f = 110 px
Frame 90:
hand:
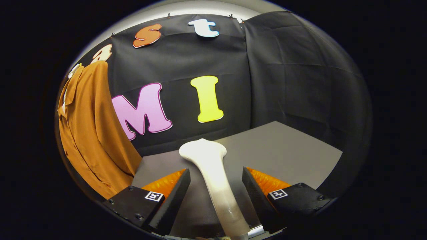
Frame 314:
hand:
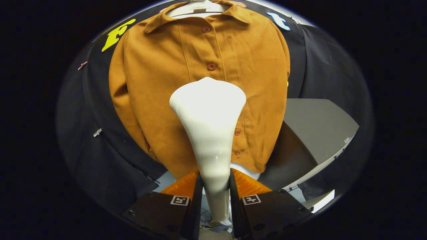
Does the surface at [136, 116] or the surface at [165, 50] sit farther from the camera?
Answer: The surface at [136, 116].
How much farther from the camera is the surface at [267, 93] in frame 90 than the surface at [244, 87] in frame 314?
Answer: 19.3 in.
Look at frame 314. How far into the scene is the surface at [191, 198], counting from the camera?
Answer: 2.9 in.
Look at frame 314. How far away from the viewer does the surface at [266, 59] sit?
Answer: 6.9 in.
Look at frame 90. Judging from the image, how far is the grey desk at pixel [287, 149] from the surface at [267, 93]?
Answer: 23.6 in.
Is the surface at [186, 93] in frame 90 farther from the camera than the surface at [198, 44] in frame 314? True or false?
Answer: True.
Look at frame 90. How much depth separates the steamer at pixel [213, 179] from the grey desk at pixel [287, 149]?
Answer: 3.1 in.
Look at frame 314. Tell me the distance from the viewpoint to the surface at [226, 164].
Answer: 4.7 in.
